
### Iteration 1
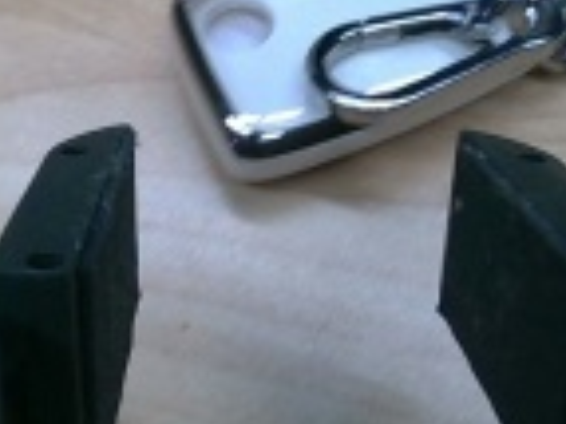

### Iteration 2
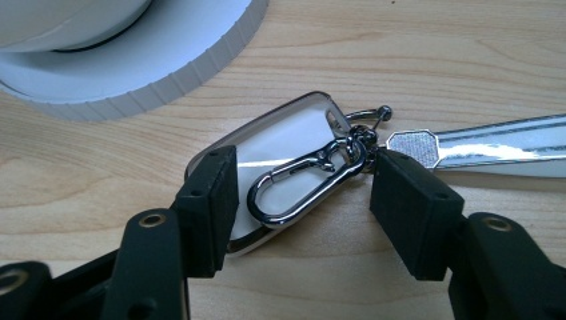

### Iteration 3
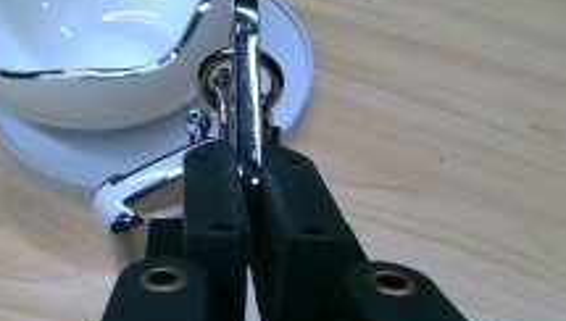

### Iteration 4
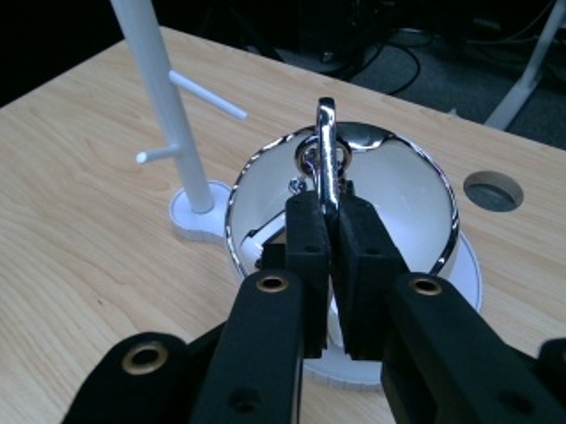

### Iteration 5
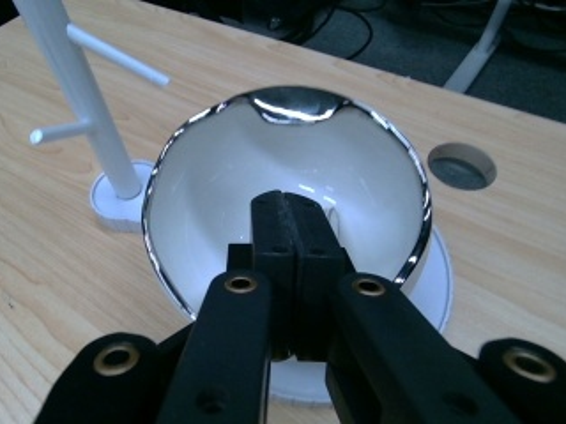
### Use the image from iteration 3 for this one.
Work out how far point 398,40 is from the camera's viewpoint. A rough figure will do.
33 cm

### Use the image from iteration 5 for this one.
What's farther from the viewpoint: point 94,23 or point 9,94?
point 94,23

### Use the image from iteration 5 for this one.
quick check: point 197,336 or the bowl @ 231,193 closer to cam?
point 197,336

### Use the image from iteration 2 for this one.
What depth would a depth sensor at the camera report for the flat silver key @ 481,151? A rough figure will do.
10 cm

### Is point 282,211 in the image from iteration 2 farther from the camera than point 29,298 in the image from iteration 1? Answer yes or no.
yes

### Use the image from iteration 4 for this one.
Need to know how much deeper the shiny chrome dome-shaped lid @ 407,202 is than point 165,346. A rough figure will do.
19 cm

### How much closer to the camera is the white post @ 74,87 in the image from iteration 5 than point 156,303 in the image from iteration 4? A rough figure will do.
9 cm

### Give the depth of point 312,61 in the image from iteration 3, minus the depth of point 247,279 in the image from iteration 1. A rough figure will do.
15 cm

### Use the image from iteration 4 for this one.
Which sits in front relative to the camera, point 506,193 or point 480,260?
point 480,260

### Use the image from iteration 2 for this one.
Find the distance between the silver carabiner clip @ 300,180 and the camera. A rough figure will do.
11 cm

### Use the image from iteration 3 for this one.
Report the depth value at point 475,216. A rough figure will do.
26 cm

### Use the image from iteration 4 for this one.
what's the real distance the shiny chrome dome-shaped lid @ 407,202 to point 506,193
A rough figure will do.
15 cm

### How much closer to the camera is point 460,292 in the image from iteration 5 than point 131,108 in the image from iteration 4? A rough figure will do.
22 cm

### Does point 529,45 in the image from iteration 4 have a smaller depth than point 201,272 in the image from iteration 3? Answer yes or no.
no

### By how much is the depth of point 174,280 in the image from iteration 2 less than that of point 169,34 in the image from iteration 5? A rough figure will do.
38 cm

